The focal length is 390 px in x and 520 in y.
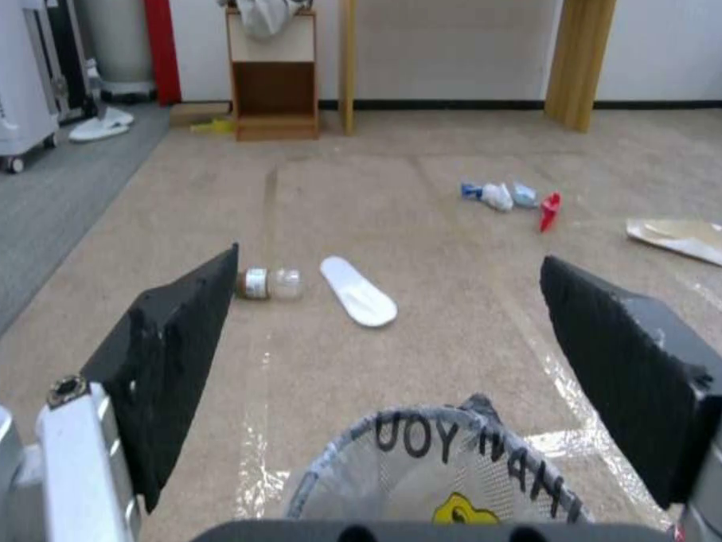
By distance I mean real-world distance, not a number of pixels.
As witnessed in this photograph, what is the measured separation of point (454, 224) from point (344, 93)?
101.7 centimetres

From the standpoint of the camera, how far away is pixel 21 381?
2.418ft

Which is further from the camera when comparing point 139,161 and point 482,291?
point 139,161

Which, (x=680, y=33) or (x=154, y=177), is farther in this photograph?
(x=680, y=33)

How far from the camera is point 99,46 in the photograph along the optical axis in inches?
87.69

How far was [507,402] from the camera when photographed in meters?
0.730

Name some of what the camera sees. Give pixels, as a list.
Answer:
- clear plastic bag (424, 469)

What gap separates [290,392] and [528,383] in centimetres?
46.1

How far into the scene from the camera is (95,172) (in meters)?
1.540

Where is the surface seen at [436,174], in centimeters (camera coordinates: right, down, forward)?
(30.9, -29.2, 158.9)

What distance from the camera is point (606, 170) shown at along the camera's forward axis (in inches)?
66.58

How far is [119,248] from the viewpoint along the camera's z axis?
1102 millimetres

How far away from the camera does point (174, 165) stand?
5.213ft

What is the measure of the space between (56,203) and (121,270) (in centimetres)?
53.5

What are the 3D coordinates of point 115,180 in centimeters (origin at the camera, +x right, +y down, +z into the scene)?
(-92.4, -25.7, 147.6)

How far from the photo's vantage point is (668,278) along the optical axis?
3.507ft

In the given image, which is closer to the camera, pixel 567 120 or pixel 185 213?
pixel 185 213

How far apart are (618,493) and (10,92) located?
2.036 meters
